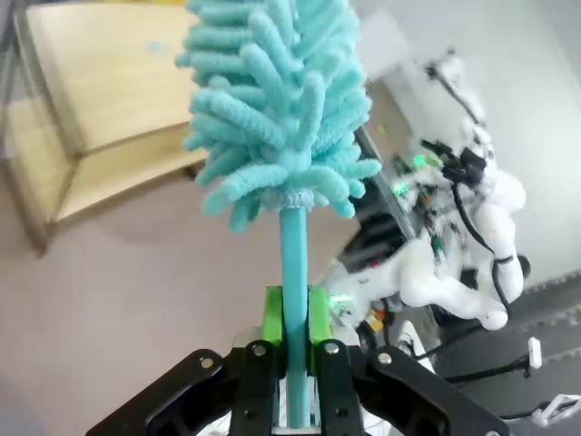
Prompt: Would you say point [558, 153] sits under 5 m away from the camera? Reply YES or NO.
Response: YES

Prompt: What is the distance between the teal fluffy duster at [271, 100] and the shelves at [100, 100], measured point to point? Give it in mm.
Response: Approximately 254 mm.

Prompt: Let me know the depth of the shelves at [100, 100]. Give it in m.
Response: 0.264 m, roughly.

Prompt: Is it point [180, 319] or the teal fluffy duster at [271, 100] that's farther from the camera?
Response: My answer is point [180, 319].

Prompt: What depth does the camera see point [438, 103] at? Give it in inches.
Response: The depth is 121.1 in.

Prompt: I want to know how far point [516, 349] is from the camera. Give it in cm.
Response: Estimated at 269.4 cm.

